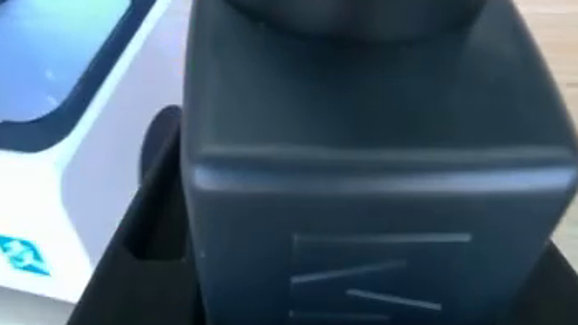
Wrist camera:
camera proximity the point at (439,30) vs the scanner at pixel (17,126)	point at (439,30)
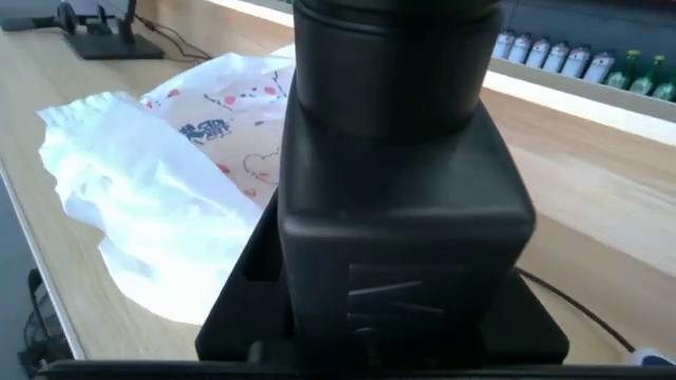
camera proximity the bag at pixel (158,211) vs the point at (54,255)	bag at pixel (158,211)
